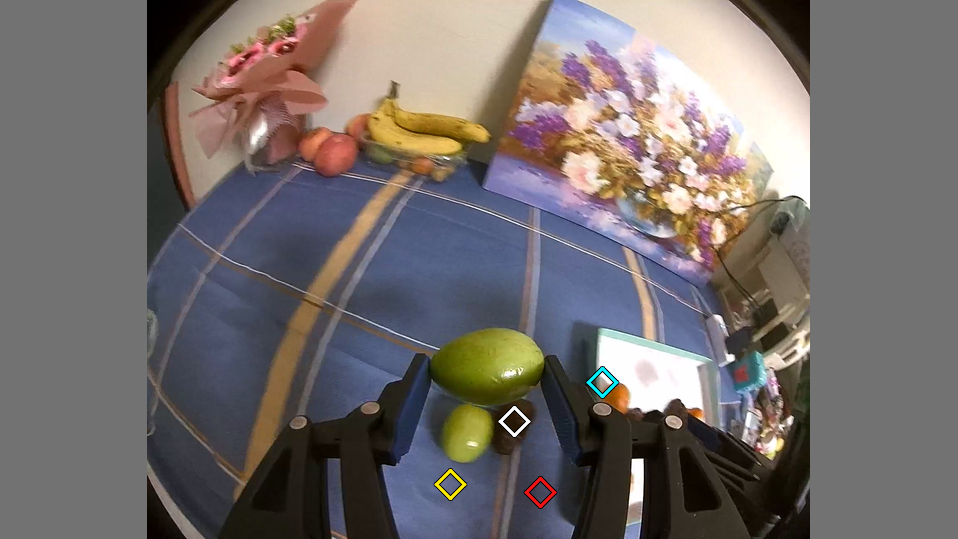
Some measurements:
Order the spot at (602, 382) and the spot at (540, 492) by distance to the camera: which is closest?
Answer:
spot at (540, 492)
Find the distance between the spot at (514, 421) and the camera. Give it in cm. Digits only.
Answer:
19.7
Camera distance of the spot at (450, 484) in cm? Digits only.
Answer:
17.1
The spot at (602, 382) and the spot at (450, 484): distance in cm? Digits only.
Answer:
20.1
